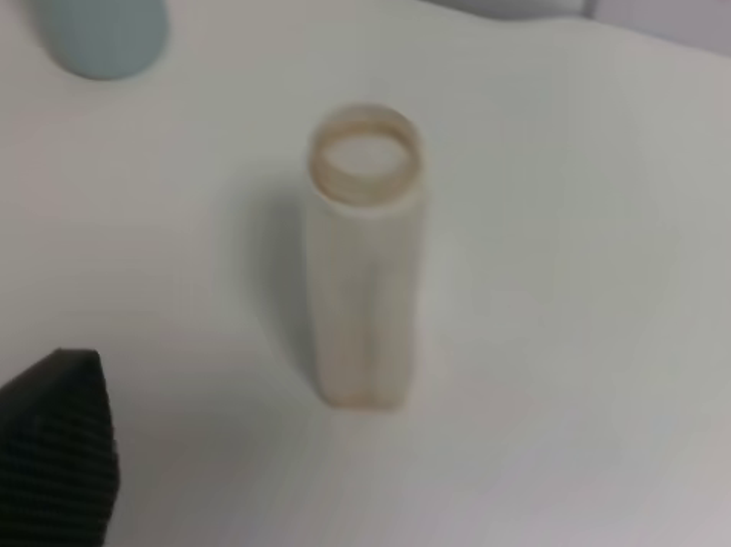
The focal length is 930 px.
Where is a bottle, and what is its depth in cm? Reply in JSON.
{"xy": [363, 271], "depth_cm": 30.7}
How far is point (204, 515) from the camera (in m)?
0.36
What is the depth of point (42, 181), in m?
0.46
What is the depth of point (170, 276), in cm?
43.1
